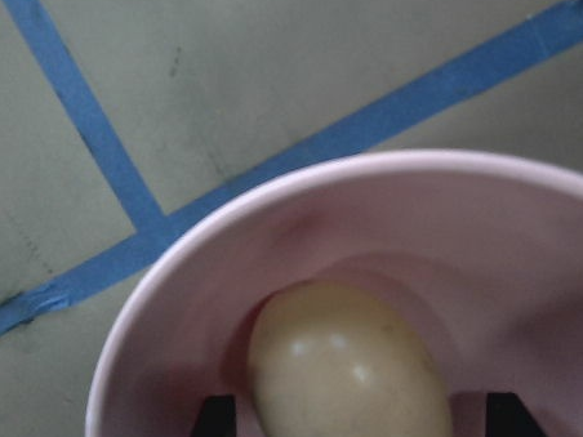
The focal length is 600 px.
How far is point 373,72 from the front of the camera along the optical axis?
14.4 centimetres

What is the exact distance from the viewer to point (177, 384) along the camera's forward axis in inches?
5.56

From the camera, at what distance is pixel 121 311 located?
18.0cm

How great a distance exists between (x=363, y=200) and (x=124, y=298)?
0.296ft

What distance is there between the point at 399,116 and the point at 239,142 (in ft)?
0.14

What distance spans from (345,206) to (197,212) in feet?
0.18

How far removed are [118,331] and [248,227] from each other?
1.31 inches

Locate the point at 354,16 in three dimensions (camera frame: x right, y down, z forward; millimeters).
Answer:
(15, -49, 142)

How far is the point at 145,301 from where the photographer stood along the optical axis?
11.3 centimetres

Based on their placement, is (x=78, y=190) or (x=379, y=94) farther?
(x=78, y=190)

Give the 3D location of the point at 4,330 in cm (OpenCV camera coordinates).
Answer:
(-9.0, 3.5, 19.2)

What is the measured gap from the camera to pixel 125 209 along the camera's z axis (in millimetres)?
171

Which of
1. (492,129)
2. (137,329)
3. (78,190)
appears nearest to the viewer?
(137,329)

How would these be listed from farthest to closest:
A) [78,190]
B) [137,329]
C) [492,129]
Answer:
[78,190]
[492,129]
[137,329]

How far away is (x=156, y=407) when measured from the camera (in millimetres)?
137

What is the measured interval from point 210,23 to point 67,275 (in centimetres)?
8.6

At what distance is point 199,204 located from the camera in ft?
0.54

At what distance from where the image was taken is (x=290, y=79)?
0.492ft

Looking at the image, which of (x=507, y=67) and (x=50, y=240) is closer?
(x=507, y=67)

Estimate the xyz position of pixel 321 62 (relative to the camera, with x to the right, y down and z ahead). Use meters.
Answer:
(0.008, -0.039, 0.147)

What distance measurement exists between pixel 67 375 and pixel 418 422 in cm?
11.2

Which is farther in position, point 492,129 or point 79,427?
point 79,427

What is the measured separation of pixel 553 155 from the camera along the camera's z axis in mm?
137
